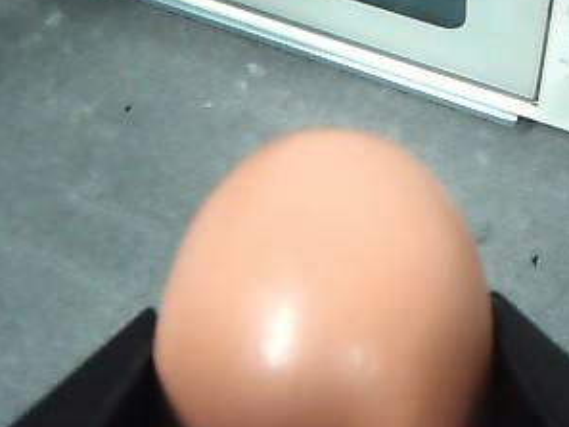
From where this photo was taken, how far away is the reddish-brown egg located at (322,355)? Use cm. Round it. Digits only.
9

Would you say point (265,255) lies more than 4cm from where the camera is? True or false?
true

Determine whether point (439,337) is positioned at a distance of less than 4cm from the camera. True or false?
false

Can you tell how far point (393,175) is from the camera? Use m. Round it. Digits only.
0.11

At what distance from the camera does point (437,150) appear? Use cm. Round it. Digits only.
41

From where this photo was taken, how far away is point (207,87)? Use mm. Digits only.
446

